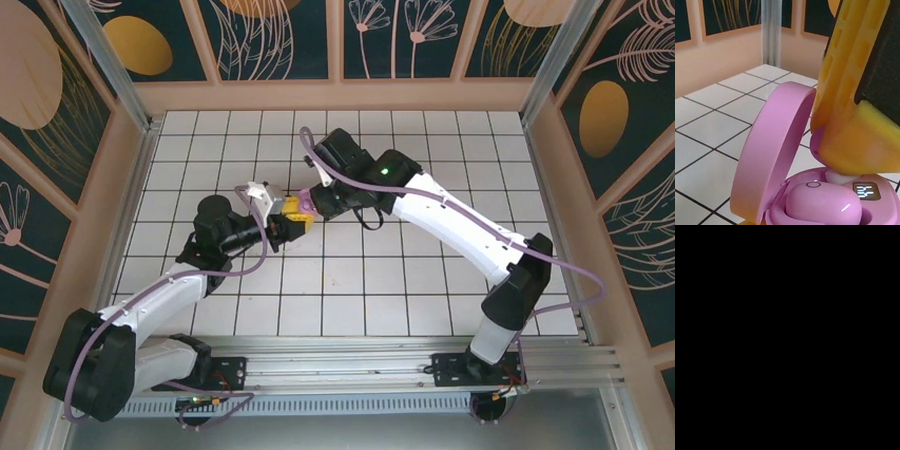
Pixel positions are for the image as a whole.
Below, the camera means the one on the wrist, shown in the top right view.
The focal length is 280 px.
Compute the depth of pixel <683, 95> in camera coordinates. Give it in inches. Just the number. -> 27.2
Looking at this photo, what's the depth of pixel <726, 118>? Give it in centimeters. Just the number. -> 59.3
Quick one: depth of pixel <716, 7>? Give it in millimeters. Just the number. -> 699
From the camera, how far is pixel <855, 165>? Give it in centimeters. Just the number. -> 9.2
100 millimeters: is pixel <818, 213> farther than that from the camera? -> no
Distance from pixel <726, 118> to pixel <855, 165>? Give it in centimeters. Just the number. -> 52.2
